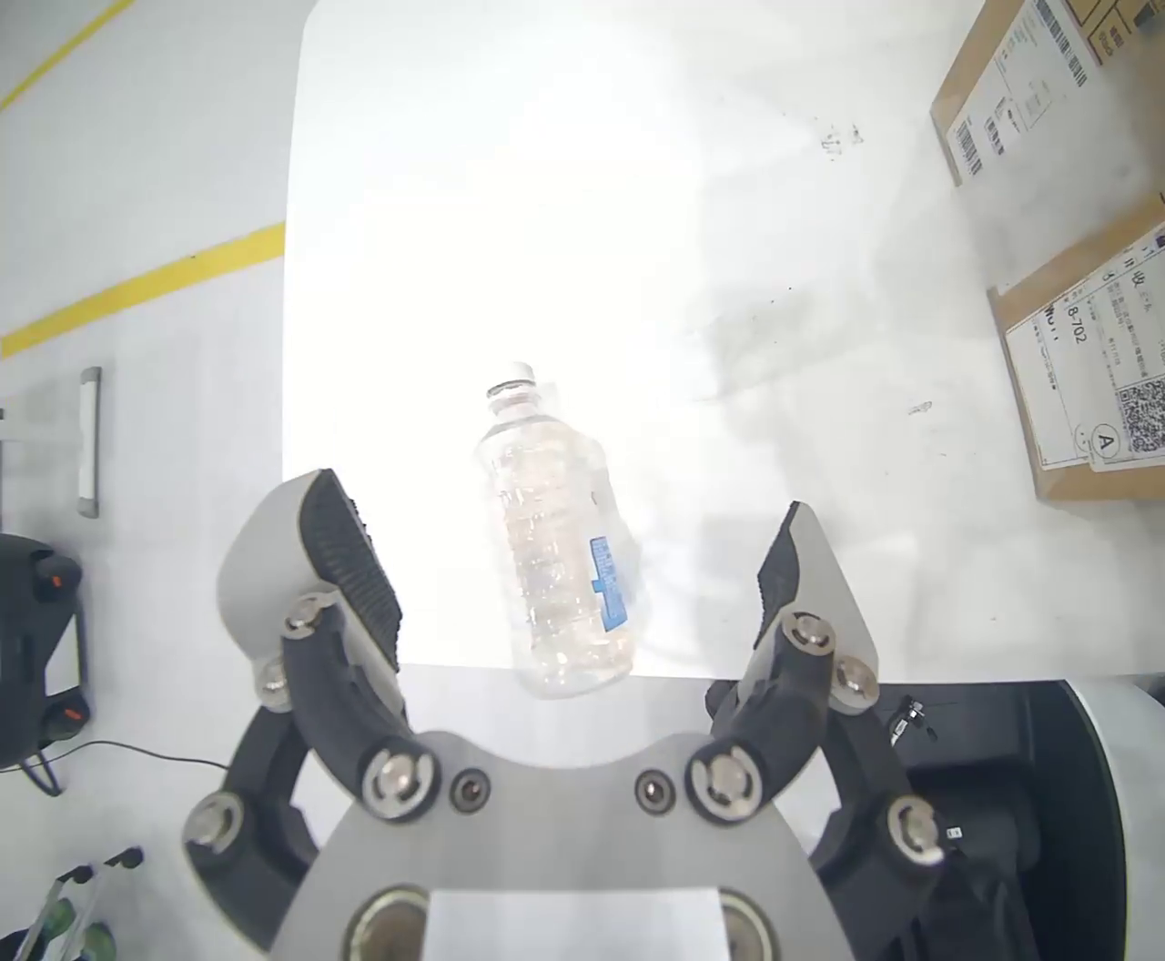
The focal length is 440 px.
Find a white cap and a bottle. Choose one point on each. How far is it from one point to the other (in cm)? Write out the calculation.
White cap: pixel (511, 371), depth ≈ 24.6 cm
Bottle: pixel (560, 581), depth ≈ 22.2 cm
Difference in the image plane ≈ 11.7 cm
Depth difference = 24.6 - 22.2 = 2.4 cm
Distance = √(difference in the image plane² + depth difference²) = √(11.7² + 2.4²) = 11.9 cm
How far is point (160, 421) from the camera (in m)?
1.20
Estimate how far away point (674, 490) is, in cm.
26.5
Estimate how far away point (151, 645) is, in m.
1.17
